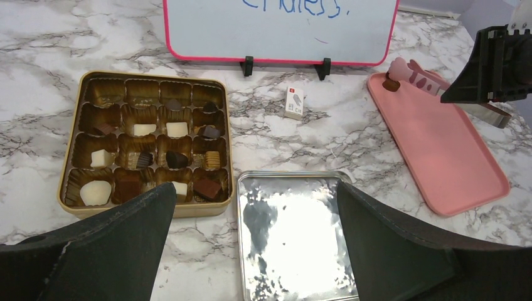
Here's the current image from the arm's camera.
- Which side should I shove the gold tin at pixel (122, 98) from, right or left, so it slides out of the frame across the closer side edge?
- right
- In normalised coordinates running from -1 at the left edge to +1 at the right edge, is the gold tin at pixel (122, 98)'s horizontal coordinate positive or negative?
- negative
